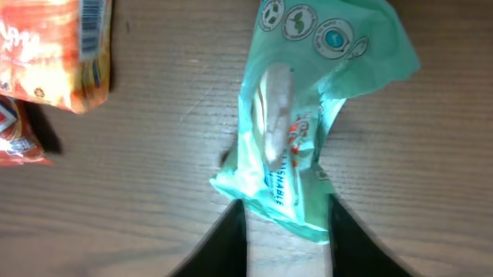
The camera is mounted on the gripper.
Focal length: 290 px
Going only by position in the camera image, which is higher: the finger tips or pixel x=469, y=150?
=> pixel x=469, y=150
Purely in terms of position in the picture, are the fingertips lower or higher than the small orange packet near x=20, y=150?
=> lower
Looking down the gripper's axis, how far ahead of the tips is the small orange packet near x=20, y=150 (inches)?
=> 2.6 in
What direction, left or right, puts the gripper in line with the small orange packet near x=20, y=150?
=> left
